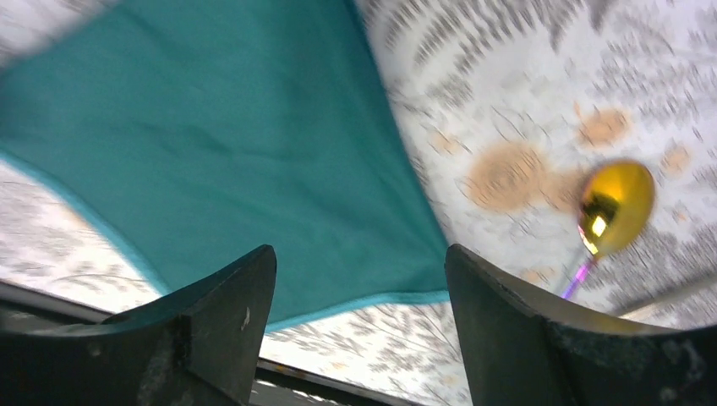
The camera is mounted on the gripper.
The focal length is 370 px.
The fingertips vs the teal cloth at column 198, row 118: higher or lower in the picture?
lower

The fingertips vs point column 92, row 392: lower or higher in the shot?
higher

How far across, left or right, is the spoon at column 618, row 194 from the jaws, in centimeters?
14.4 centimeters right

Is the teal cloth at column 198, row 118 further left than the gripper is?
yes

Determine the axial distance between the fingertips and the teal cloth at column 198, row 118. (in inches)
around 3.8 inches

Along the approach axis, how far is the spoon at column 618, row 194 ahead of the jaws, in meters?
around 0.053 meters

